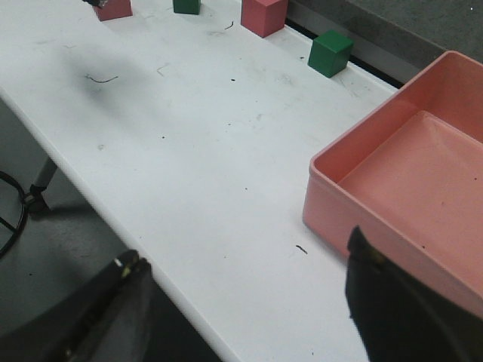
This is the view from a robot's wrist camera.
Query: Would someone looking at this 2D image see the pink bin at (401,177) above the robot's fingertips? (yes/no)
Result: Yes.
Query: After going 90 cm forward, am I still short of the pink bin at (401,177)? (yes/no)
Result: no
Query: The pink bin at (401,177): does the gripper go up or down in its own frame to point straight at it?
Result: Move down.
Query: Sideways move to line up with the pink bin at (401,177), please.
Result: From here, 20.8 cm right.
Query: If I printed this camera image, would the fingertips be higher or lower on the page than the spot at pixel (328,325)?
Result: In the camera image, the fingertips appear higher than the spot at pixel (328,325).
